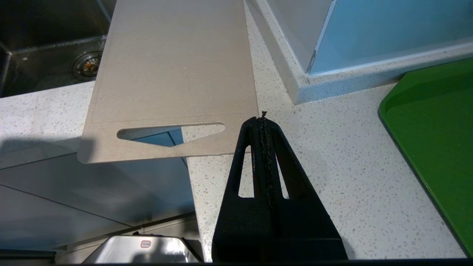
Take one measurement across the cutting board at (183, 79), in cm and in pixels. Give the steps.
Real span: about 25.2 cm
Opposite edges: (96, 81), (253, 79)
Span in the image = sqrt((253 - 96)^2 + (81 - 79)^2) = 157 px
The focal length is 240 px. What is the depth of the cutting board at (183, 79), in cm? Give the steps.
Depth = focal length * real span / span in the image = 240 * 25.2 / 157 = 38.5 cm
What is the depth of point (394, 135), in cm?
32.4
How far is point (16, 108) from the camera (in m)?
0.352
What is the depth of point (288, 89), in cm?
36.3
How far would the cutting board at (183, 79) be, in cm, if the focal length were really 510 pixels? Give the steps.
Depth = focal length * real span / span in the image = 510 * 25.2 / 157 = 81.9 cm
